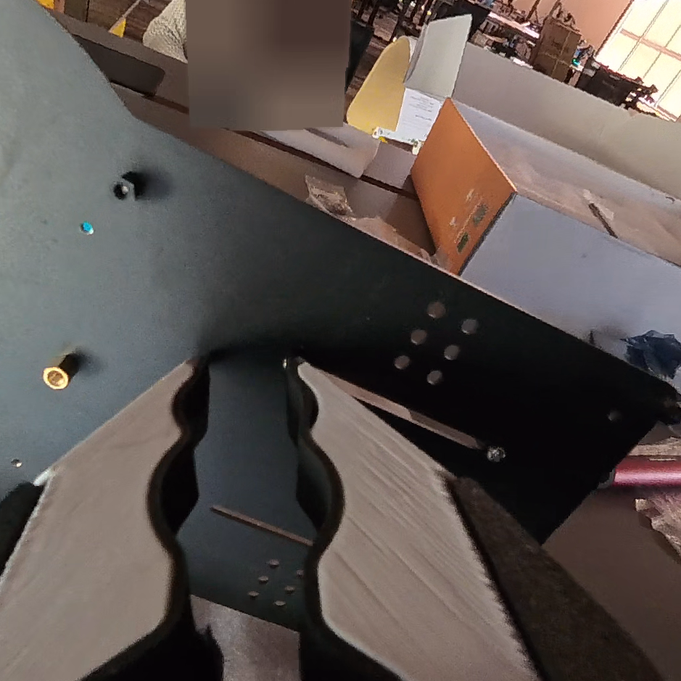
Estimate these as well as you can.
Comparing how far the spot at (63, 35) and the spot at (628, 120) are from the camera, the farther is the spot at (628, 120).
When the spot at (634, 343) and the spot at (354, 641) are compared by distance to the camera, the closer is the spot at (354, 641).
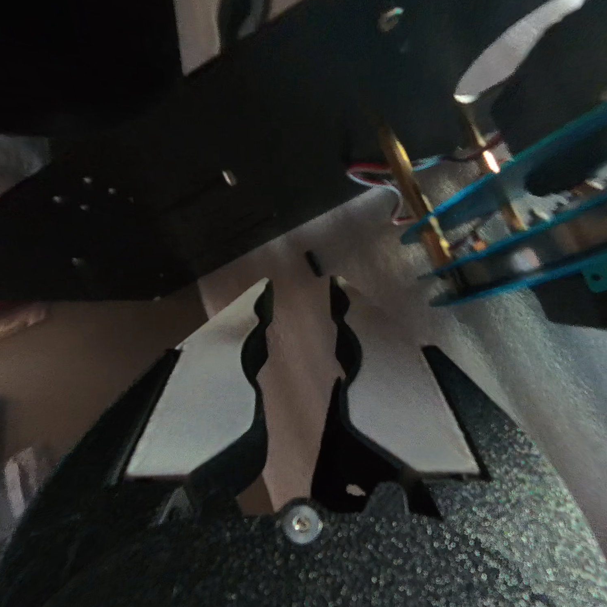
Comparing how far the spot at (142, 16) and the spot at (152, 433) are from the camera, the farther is the spot at (142, 16).
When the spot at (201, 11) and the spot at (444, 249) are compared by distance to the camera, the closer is the spot at (201, 11).
